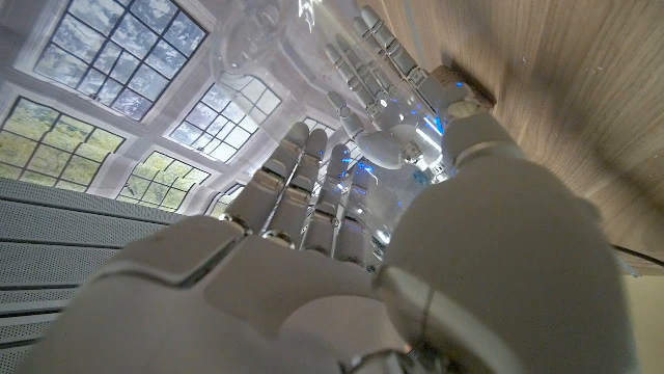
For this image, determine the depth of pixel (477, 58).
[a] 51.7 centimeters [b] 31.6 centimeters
b
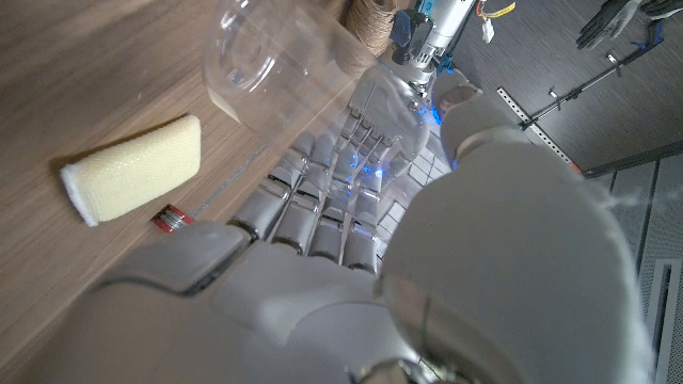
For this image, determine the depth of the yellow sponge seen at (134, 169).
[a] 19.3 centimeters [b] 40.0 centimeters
a
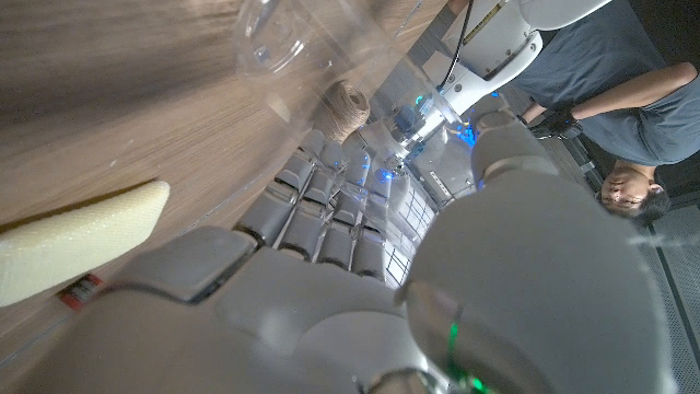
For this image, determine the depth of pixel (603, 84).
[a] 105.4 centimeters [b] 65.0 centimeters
a
